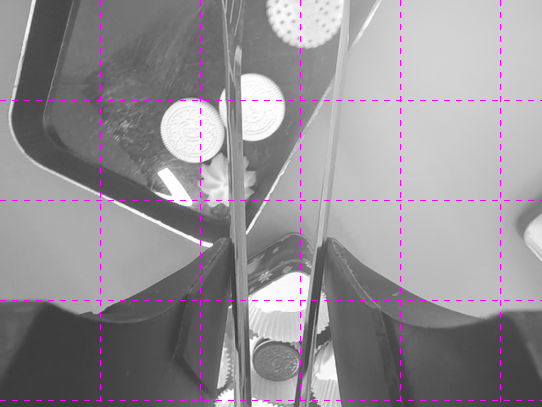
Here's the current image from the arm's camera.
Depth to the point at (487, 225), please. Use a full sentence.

Along the camera's viewing axis, the point at (487, 225) is 26cm out.

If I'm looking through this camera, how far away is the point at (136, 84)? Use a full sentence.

The point at (136, 84) sits 23cm from the camera.

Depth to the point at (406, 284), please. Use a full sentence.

The camera sees the point at (406, 284) at a depth of 29cm.

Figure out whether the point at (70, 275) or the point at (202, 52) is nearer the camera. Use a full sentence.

Looking at the point at (202, 52) and the point at (70, 275), what sits nearer the lens is the point at (202, 52).

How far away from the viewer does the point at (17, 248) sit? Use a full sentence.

From the lens, the point at (17, 248) is about 29cm away.

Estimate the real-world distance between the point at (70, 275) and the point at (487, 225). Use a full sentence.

The segment joining the point at (70, 275) and the point at (487, 225) has a length of 36cm.

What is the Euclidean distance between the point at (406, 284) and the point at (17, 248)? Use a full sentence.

The direct distance between the point at (406, 284) and the point at (17, 248) works out to 34cm.

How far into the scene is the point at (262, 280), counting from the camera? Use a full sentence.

The point at (262, 280) lies at roughly 23cm from the camera.

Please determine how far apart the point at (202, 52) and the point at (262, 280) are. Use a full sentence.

The distance separating the point at (202, 52) and the point at (262, 280) is roughly 16cm.

